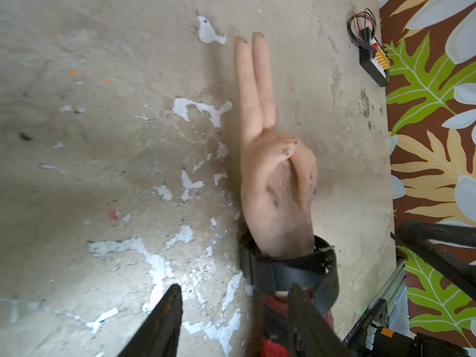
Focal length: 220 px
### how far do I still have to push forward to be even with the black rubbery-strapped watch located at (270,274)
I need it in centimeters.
approx. 5.0 centimeters

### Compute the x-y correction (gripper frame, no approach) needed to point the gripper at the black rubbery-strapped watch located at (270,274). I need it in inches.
1.0 inches to the right, 1.8 inches down

